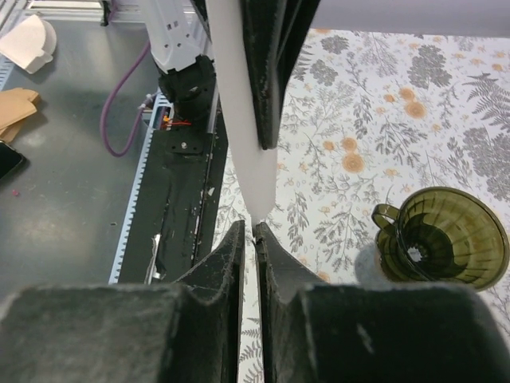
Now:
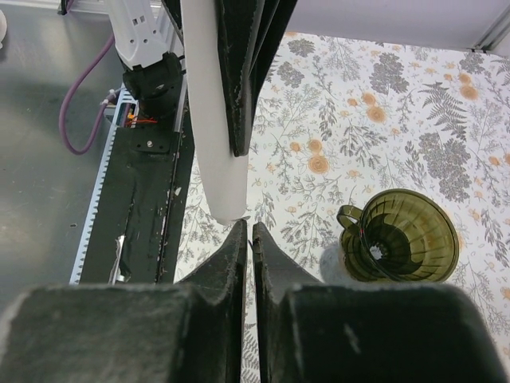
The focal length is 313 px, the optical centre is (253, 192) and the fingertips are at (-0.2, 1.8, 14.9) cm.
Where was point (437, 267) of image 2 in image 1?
[483, 271]
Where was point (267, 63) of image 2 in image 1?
[295, 53]
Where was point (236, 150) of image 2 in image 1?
[264, 143]
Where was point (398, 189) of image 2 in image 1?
[439, 187]
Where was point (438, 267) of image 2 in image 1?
[485, 271]
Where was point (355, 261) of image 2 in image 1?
[391, 263]
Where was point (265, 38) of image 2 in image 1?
[292, 27]
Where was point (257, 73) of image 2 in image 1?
[285, 65]
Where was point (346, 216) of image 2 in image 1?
[381, 215]
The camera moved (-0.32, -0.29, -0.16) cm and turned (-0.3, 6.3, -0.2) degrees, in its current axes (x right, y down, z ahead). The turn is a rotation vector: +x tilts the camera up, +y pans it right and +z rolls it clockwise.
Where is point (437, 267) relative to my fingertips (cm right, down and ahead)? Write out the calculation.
Same point in image 1: (483, 271)
Lens distortion: small
Corrected for the turn = (483, 271) rotated by (0.3, -6.3, 0.2) degrees = (433, 265)
Parallax in x = 433 − 437 = -4 px, too small to triangulate
Estimated depth ≈ 32.2 cm
Right of the camera ≈ 19.1 cm
Down from the camera ≈ 7.8 cm
Offset = (right, down, depth) − fingertips = (19.1, 7.8, 32.2) − (-0.2, 1.8, 14.9) = (19.3, 6.0, 17.3) cm
If I closed now, would that point be between the fingertips? no
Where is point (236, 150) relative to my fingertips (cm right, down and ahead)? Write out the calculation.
Same point in image 1: (264, 143)
Lens distortion: small
Corrected for the turn = (264, 143) rotated by (0.3, -6.3, 0.2) degrees = (230, 141)
Parallax in y = 141 − 150 = -9 px, too small to triangulate
Estimated depth ≈ 13.4 cm
Right of the camera = (x − centre x) × depth ÷ focal length = (236 − 253) × 13.4 ÷ 313 = -0.7 cm
Down from the camera = (y − centre y) × depth ÷ focal length = (150 − 192) × 13.4 ÷ 313 = -1.8 cm
Offset = (right, down, depth) − fingertips = (-0.7, -1.8, 13.4) − (-0.2, 1.8, 14.9) = (-0.5, -3.6, -1.5) cm
If I closed now, would that point be between the fingertips? no
